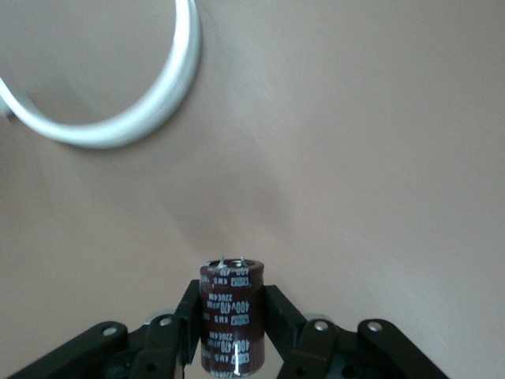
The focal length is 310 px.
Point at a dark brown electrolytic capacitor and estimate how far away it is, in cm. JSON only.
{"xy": [232, 290], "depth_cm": 13.6}
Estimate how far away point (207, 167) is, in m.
0.229
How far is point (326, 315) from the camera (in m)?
0.220
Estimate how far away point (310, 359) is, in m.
0.089
